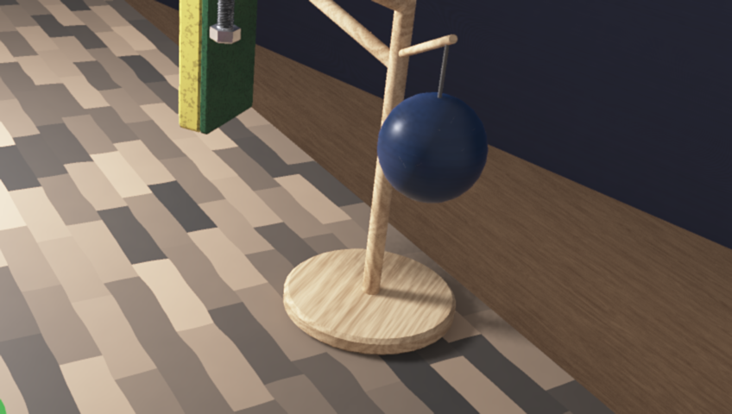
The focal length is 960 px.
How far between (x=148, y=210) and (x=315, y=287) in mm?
195

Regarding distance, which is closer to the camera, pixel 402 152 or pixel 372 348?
pixel 402 152

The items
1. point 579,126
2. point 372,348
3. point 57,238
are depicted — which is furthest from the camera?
point 579,126

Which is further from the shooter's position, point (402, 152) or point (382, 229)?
point (382, 229)

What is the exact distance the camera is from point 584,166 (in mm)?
2796

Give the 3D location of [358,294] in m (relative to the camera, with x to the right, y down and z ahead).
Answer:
(-0.005, 0.066, 0.717)

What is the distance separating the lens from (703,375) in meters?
2.022

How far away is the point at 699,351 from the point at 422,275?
1538 millimetres

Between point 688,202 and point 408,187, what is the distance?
2.207 m

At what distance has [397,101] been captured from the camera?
64.7 centimetres

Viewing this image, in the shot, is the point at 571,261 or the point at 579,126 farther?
the point at 579,126

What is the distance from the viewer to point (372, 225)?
69.3 cm

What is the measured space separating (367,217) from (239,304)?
0.184 m

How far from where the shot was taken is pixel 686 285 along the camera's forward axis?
2.356m

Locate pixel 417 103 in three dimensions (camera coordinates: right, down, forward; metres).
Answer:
(0.030, -0.060, 0.558)

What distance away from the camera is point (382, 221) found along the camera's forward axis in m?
0.690

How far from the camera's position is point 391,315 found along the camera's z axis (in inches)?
27.42

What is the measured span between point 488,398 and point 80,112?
1.870 feet

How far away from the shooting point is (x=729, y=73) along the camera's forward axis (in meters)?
2.423

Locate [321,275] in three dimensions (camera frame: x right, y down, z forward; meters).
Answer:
(-0.034, 0.053, 0.735)

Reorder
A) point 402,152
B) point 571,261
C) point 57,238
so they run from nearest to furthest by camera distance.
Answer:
point 402,152, point 57,238, point 571,261

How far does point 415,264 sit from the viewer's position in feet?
2.510
